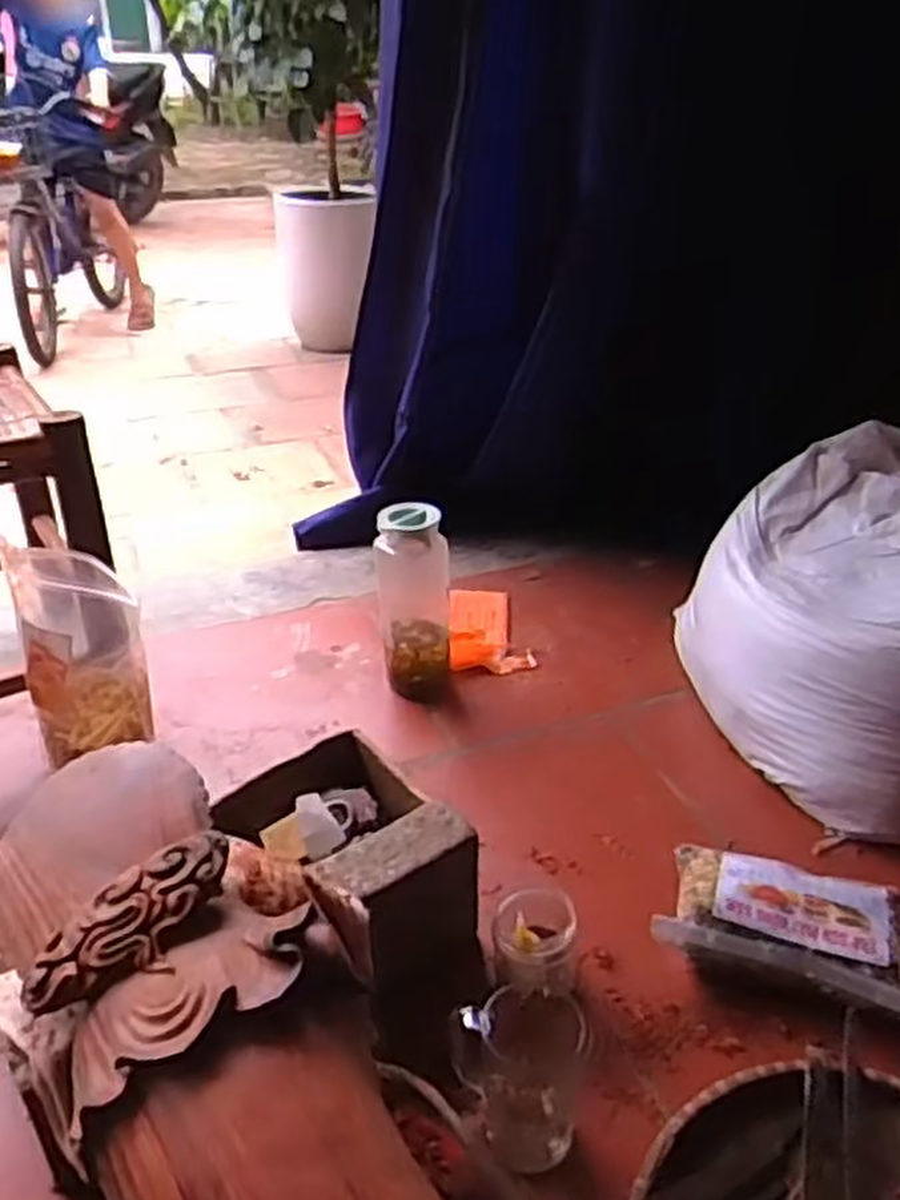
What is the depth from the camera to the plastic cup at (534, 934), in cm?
82.2
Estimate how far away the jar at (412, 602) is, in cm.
118.4
